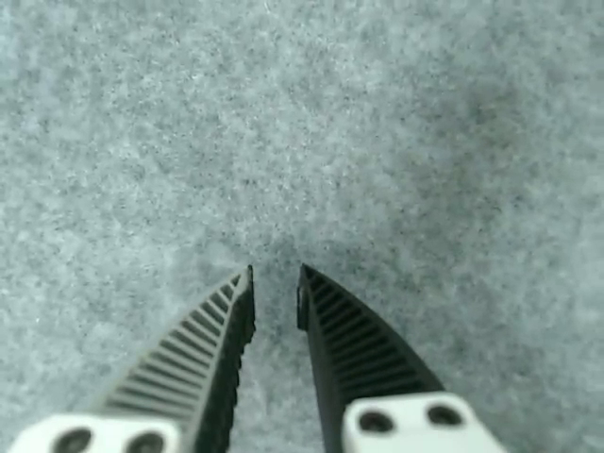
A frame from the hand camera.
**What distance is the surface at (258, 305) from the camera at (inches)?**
Roughly 5.6 in from the viewpoint.

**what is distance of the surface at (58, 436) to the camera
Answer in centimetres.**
The camera is 6.8 cm from the surface at (58, 436).

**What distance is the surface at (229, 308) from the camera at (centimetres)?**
I'd estimate 11.0 cm.

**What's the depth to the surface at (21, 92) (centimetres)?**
That's 13.8 cm.

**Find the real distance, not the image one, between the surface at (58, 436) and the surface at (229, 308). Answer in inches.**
My estimate is 1.9 in.

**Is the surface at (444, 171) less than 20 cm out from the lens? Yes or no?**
Yes

